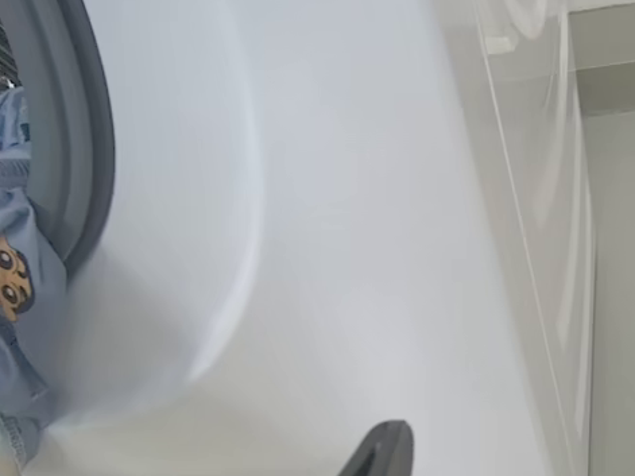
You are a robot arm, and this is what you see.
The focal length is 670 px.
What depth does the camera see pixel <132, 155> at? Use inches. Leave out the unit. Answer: 11.9
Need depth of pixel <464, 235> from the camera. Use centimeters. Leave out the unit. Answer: 24.9
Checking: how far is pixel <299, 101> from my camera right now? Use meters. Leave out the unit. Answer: 0.239
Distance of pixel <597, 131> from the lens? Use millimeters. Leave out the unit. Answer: 892
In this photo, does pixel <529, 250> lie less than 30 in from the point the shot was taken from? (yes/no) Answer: yes
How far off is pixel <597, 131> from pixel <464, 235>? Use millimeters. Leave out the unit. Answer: 741
